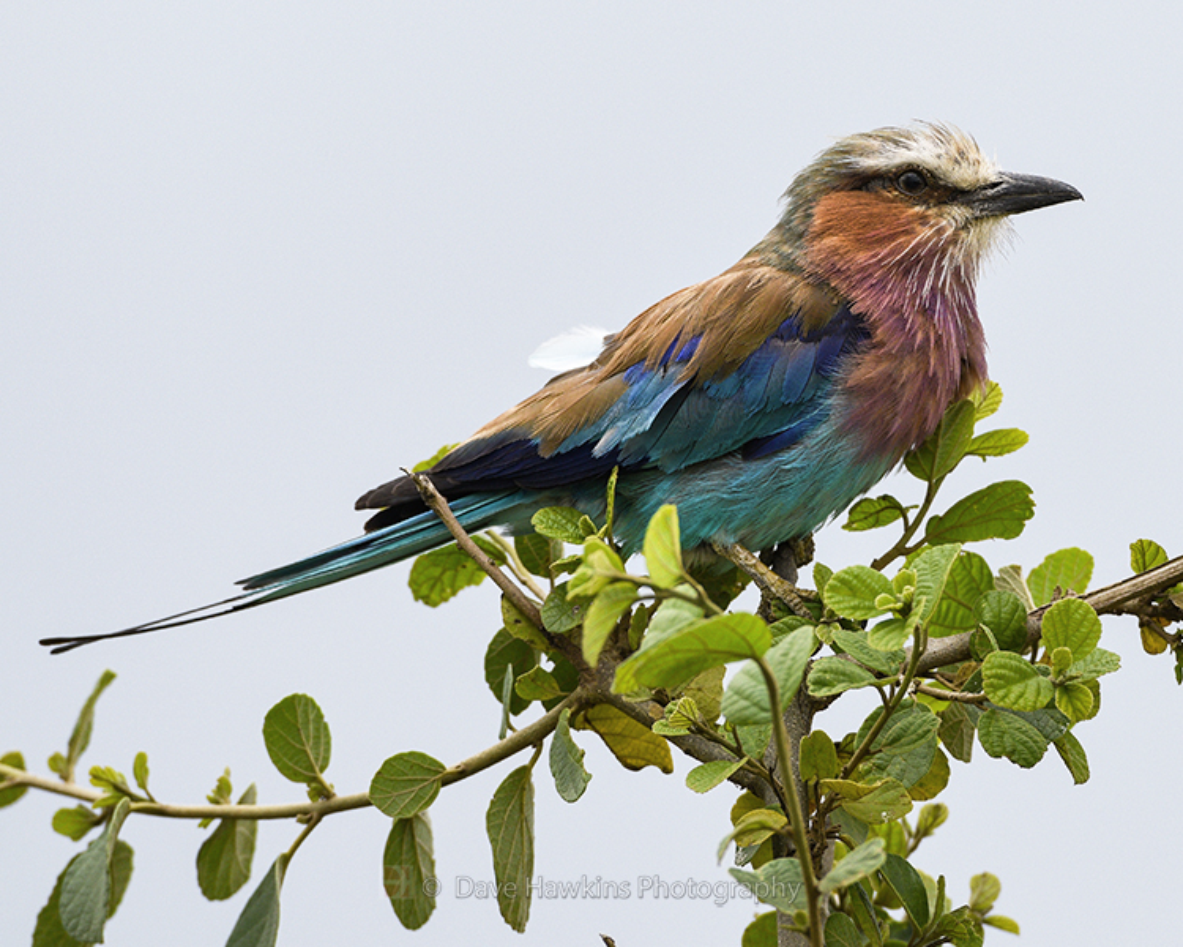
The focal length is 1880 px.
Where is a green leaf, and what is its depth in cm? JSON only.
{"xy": [513, 845], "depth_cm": 48.6}
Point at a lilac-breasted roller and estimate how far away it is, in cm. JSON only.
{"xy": [737, 378], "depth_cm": 57.2}
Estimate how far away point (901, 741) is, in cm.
43.0
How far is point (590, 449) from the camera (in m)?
0.571
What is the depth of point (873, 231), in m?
0.600
